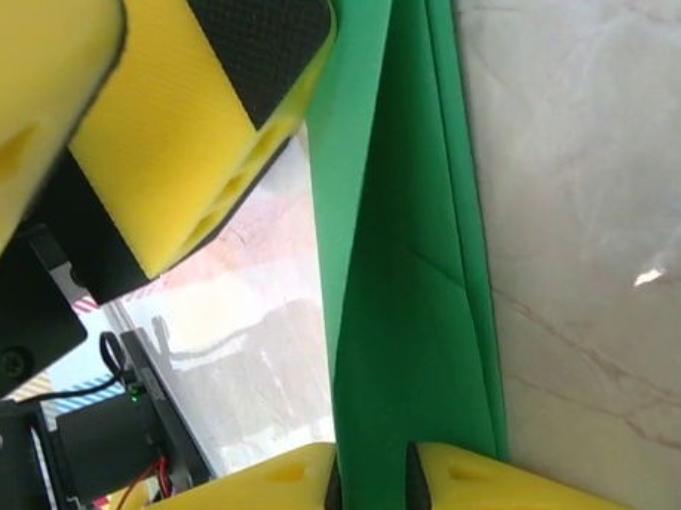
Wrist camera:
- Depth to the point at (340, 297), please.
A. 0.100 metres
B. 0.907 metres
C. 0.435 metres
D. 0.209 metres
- A
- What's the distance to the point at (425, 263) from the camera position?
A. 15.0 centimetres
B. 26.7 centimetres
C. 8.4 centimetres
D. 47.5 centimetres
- C
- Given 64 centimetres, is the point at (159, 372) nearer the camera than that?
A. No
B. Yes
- B
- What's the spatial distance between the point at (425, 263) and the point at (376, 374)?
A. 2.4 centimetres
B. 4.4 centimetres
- A
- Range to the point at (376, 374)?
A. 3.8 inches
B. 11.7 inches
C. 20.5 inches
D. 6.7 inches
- A
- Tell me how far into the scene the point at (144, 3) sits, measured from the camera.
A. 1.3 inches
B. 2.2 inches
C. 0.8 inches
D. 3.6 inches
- D
